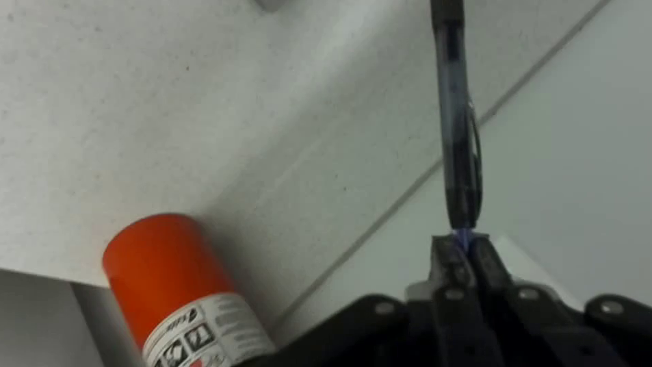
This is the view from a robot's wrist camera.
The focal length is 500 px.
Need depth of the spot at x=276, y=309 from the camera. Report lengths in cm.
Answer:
42.2 centimetres
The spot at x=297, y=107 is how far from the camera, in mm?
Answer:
417 millimetres
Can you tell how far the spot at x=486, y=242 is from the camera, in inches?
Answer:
6.2 inches
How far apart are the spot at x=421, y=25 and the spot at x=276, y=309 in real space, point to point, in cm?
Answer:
26.9 centimetres
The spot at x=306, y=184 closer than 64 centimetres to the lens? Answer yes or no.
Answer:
Yes
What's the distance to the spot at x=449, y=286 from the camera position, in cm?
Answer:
12.9 centimetres
